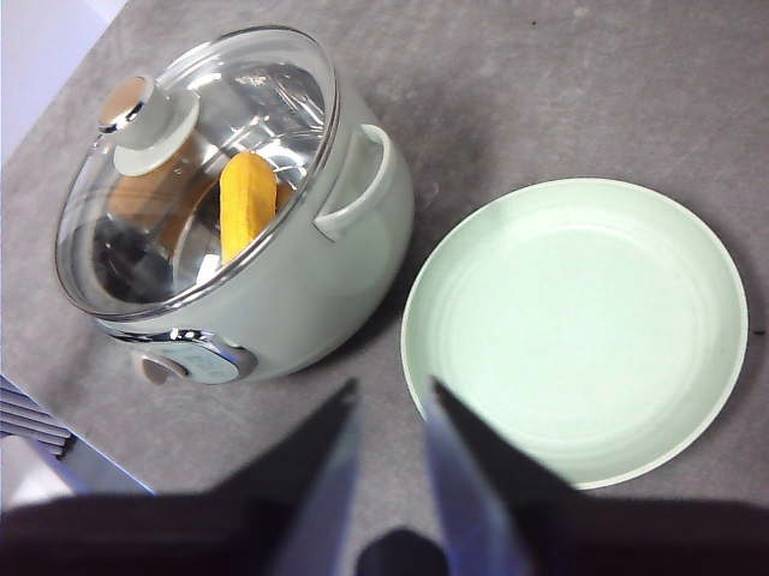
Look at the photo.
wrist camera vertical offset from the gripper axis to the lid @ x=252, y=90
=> 2.4 in up
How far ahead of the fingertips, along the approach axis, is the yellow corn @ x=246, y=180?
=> 12.1 in
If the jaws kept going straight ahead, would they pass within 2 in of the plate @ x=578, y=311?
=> nope
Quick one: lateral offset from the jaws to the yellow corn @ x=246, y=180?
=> 4.5 in to the left
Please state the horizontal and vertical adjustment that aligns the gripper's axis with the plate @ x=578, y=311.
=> 4.6 in to the right, 2.6 in down
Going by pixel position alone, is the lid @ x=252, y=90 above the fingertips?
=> yep
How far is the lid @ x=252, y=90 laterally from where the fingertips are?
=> 4.4 in to the left
